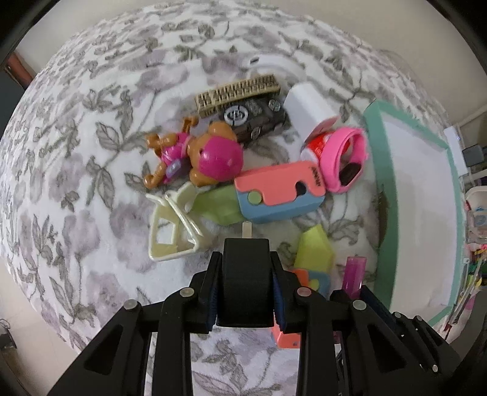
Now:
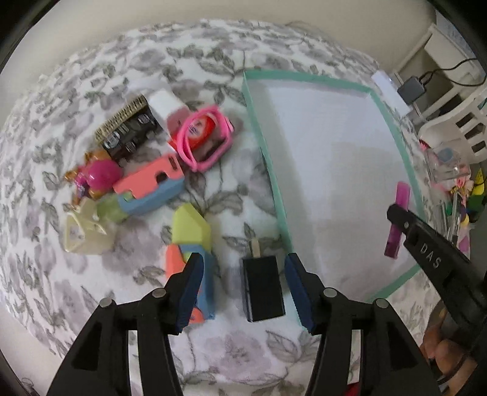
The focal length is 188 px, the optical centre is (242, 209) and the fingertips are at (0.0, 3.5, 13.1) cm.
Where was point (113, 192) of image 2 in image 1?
[230, 186]
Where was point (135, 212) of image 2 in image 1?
[258, 220]
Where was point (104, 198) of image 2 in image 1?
[210, 189]
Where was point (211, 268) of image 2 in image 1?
[324, 296]
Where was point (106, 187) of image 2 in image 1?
[222, 176]
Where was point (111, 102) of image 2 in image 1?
[216, 65]
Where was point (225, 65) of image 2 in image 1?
[344, 78]
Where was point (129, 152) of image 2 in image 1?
[250, 138]
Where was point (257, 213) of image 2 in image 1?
[366, 247]
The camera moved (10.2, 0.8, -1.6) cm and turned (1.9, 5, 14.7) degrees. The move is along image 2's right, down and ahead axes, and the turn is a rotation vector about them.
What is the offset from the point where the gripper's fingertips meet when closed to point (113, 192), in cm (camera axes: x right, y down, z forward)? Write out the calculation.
Match in image 1: (230, 186)
Lens distortion: too large to triangulate
Depth ≈ 15.4 cm
Right of the camera ≈ -12.8 cm
Down from the camera ≈ -1.7 cm
From the fingertips = (right, down, depth) − fingertips = (-12.8, -1.7, 15.4) − (0.0, 3.5, 13.1) = (-12.8, -5.2, 2.3) cm
Between the fingers? no
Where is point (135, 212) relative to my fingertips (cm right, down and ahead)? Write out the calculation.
Match in image 1: (258, 220)
Lens distortion: too large to triangulate
Depth ≈ 15.5 cm
Right of the camera ≈ -10.0 cm
Down from the camera ≈ 0.3 cm
From the fingertips = (right, down, depth) − fingertips = (-10.0, 0.3, 15.5) − (0.0, 3.5, 13.1) = (-10.0, -3.2, 2.4) cm
Between the fingers? no
